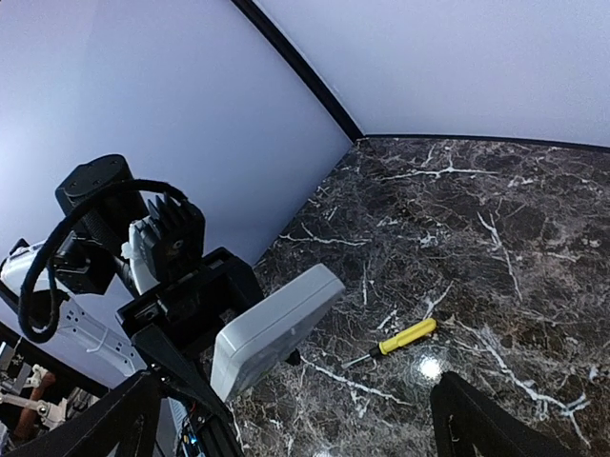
Input: Which of the two, the point at (x=50, y=208) or the point at (x=45, y=299), is further from the camera?
Output: The point at (x=50, y=208)
Input: how far away is the point at (x=369, y=87) from the camera in this shot
No need to be exact.
Output: 71 centimetres
Input: Tell me the distance from the viewpoint to the point at (x=561, y=340). No need to be exact.
Output: 26 centimetres
Input: In this picture, how far from the camera is the point at (x=64, y=18)? No need to be exact.
Output: 50 centimetres
Input: Estimate depth: the point at (x=412, y=387). No need to be exact.
Output: 36 centimetres
